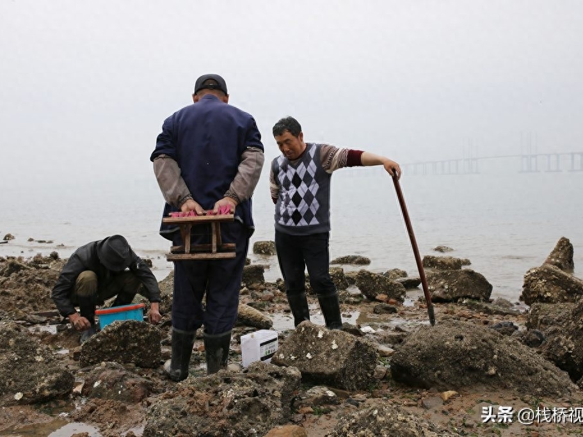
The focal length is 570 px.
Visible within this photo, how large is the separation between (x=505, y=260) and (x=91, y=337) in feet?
34.5

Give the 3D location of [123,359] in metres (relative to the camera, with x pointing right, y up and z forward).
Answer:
(-1.25, -1.06, 4.24)

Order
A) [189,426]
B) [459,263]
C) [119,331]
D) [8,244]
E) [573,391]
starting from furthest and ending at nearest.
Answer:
[8,244] > [459,263] > [119,331] > [573,391] > [189,426]

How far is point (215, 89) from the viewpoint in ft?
12.6

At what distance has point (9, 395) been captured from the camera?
349 centimetres

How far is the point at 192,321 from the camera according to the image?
12.5 ft

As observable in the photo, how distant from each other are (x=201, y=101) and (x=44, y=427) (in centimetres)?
218

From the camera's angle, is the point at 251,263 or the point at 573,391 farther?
the point at 251,263

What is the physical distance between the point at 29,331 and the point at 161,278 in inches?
191

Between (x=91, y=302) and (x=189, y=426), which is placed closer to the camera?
(x=189, y=426)

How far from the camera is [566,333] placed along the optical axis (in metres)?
4.25

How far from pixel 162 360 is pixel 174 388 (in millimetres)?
1246

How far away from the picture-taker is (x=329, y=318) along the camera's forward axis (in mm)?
5034

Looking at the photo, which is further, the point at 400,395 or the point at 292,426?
the point at 400,395

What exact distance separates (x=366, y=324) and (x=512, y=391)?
8.72 ft

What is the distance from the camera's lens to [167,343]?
199 inches

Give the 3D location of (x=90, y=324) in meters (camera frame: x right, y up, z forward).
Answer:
(-1.81, -0.95, 5.11)

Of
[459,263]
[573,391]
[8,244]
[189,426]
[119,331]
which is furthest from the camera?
[8,244]

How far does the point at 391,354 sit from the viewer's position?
179 inches

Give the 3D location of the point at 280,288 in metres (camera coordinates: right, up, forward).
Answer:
(-0.16, -1.05, 8.51)

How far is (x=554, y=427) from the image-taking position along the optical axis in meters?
3.05

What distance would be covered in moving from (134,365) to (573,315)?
10.9 ft

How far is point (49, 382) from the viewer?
11.5 feet
